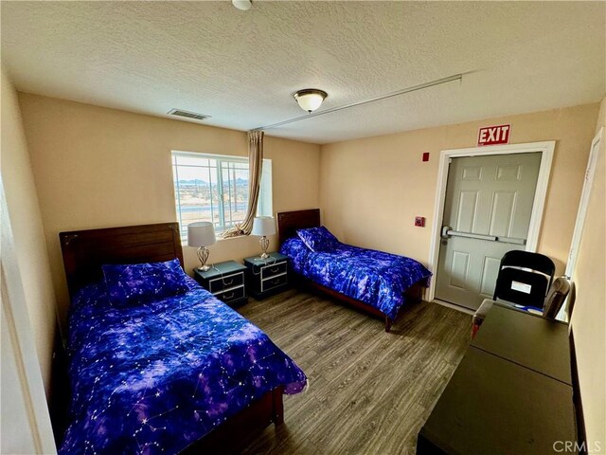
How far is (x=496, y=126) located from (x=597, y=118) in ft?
2.30

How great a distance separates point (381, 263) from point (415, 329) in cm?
83

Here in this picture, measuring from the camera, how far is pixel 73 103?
7.18ft

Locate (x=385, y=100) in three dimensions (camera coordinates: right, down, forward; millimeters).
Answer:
(709, -1090, 2109)

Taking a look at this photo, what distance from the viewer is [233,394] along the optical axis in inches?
54.2

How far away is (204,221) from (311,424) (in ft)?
8.23

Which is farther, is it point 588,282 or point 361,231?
point 361,231

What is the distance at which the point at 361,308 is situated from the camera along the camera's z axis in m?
3.04

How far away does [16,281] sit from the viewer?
24.2 inches

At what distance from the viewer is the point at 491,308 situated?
5.64 ft

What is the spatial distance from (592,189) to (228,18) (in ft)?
8.43

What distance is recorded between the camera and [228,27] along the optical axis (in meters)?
1.17

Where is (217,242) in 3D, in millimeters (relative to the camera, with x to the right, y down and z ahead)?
(-1147, 196, 3299)

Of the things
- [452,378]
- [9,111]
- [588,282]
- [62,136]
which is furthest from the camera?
[62,136]

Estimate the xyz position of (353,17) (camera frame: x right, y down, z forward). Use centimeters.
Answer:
(23, -94, 110)

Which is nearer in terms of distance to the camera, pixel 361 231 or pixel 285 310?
pixel 285 310

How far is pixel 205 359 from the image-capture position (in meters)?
1.43

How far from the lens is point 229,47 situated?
1.34 meters

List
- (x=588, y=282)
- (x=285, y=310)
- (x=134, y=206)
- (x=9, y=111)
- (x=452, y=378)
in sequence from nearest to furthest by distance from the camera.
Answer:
(x=452, y=378) → (x=588, y=282) → (x=9, y=111) → (x=134, y=206) → (x=285, y=310)

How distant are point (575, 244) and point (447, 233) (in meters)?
1.17

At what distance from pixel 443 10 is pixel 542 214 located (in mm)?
2355

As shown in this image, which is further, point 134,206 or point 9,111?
point 134,206

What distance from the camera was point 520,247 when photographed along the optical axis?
2.66 metres
